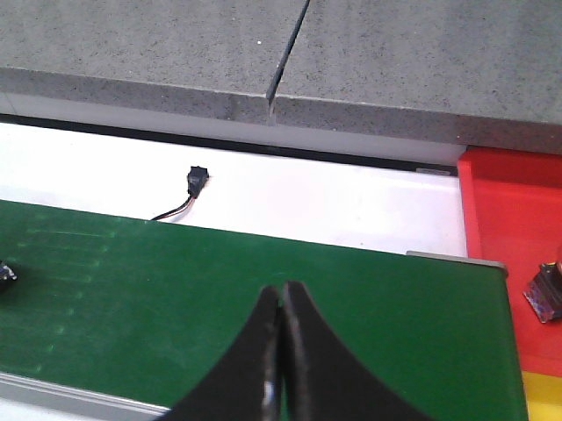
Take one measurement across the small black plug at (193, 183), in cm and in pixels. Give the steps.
True span ≈ 3.7 cm
Edge pixels: (188, 194), (202, 167)
Apparent span = √((202 − 188)² + (194 − 167)²) = 30 px
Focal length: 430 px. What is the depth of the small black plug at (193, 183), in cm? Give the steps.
Depth = focal length × true span ÷ apparent span = 430 × 3.7 ÷ 30 = 53.0 cm
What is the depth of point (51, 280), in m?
0.350
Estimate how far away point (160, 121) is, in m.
0.548
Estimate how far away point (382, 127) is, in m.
0.470
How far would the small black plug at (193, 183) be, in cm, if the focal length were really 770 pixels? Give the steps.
Depth = focal length × true span ÷ apparent span = 770 × 3.7 ÷ 30 = 95.0 cm
